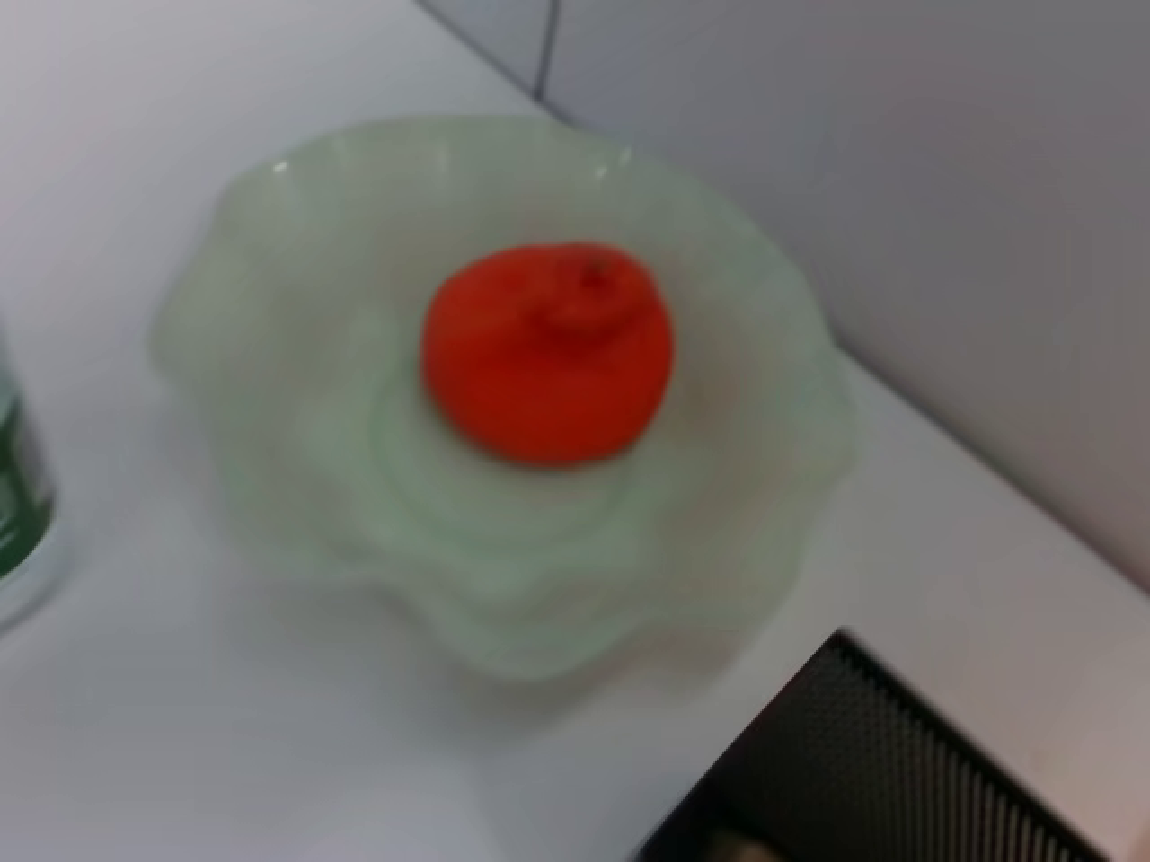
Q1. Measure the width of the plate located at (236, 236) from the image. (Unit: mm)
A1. 220 mm

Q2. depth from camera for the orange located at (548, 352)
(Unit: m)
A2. 0.347 m

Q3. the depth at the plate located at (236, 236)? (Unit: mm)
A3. 344 mm

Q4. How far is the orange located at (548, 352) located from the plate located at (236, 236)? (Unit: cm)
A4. 10.5 cm

